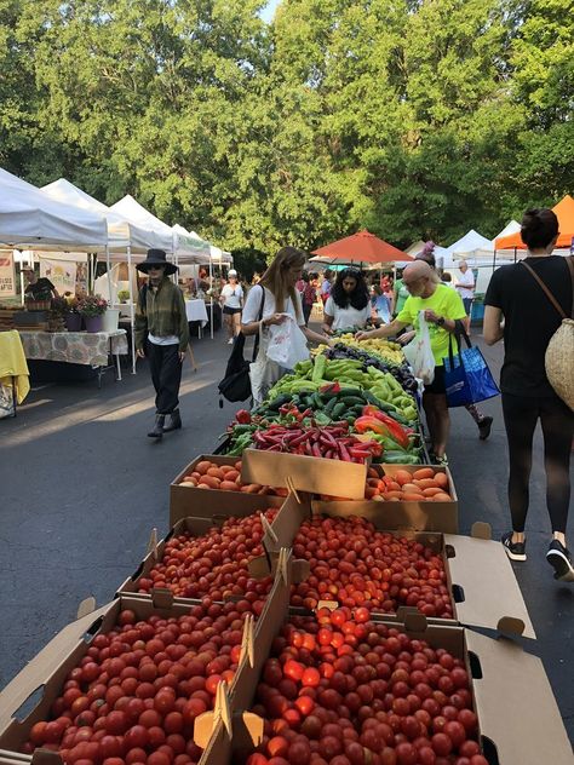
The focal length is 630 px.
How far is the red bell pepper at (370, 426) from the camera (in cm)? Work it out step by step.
Endpoints: (353, 425), (387, 427)
Actual size ≈ 21.2 cm
Size in the image = √((387 - 353)² + (427 - 425)²) = 34 px
Distance = focal length × actual size / size in the image = 630 × 21.2 / 34 = 392.8 cm
